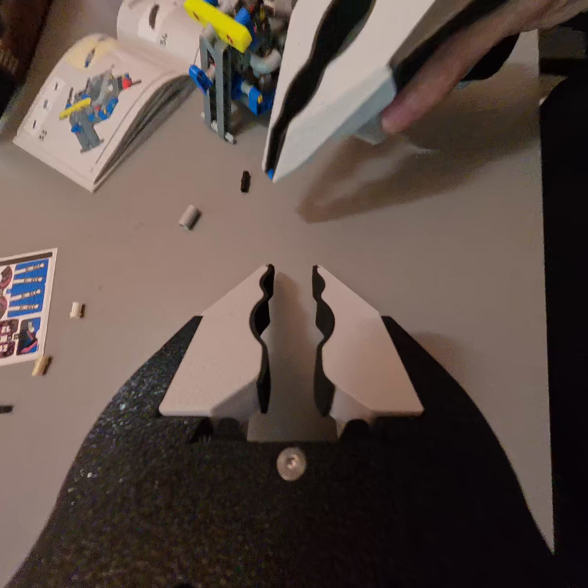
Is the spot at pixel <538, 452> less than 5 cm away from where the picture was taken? No.
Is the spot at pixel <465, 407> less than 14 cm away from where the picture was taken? Yes.
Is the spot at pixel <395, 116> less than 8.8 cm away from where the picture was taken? No.
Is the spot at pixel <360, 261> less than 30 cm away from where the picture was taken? Yes.
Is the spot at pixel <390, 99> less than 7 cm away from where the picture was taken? No.
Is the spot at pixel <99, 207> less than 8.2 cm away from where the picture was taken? No.
